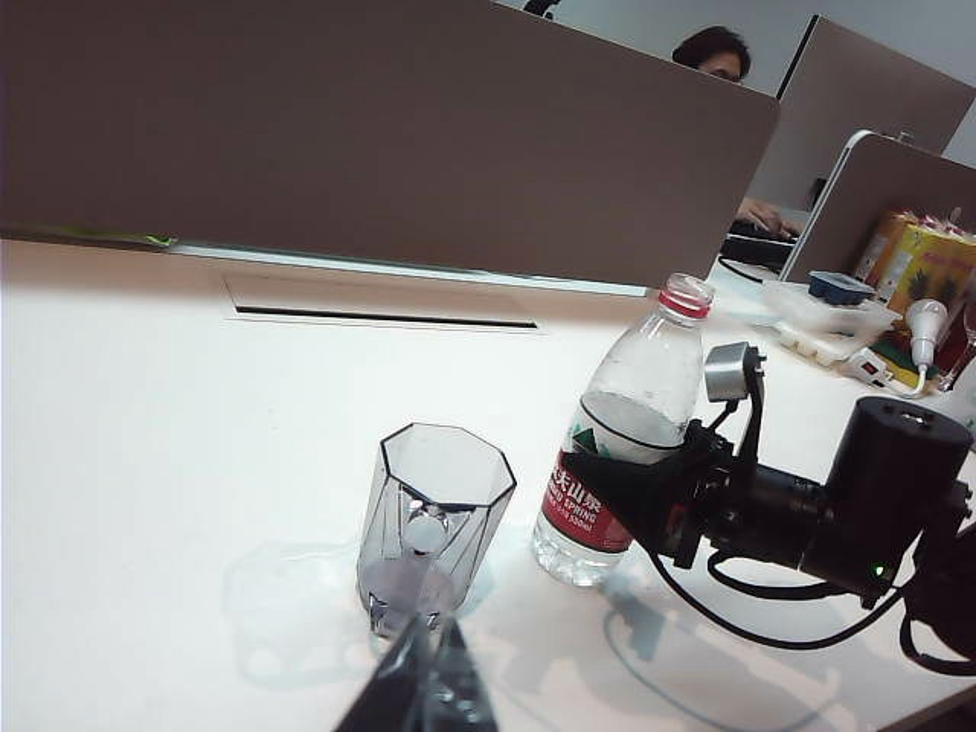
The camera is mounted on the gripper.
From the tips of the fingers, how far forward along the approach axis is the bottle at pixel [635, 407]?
29.5 centimeters
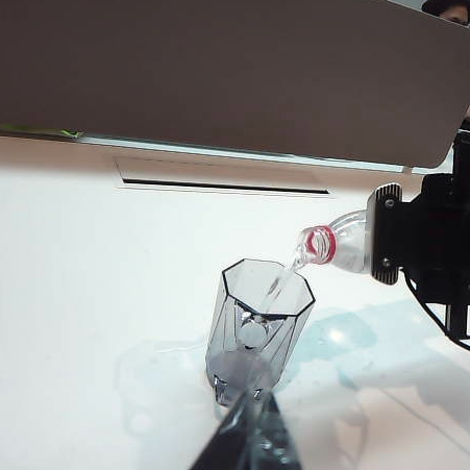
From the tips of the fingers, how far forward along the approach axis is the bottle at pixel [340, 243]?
28.6 centimeters
